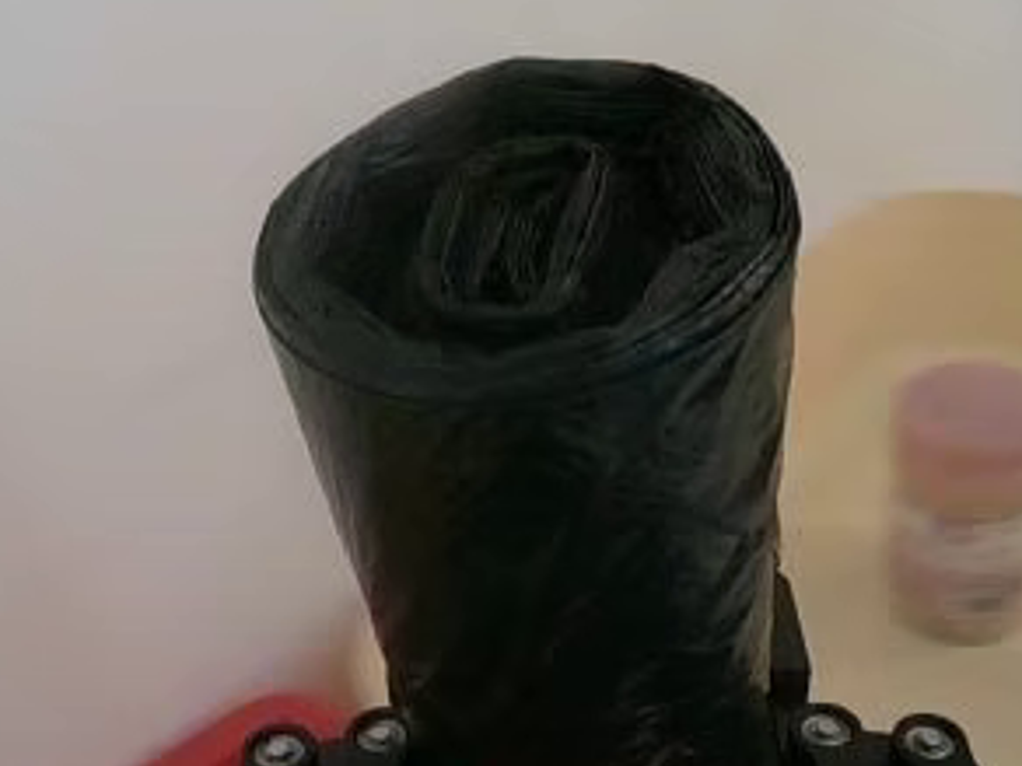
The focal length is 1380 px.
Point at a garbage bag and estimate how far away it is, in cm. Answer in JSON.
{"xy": [558, 484], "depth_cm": 11.1}
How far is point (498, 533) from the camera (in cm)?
11.6
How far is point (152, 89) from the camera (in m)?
0.293
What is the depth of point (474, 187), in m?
0.129
